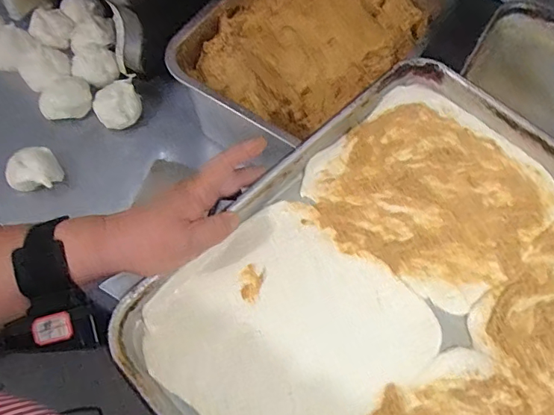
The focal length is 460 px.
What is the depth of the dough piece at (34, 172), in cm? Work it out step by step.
Edge pixels: (4, 173), (65, 173)
Actual size ≈ 8.2 cm
Apparent size = 65 - 4 = 61 px
Depth = focal length × actual size / apparent size = 460 × 8.2 / 61 = 61.8 cm
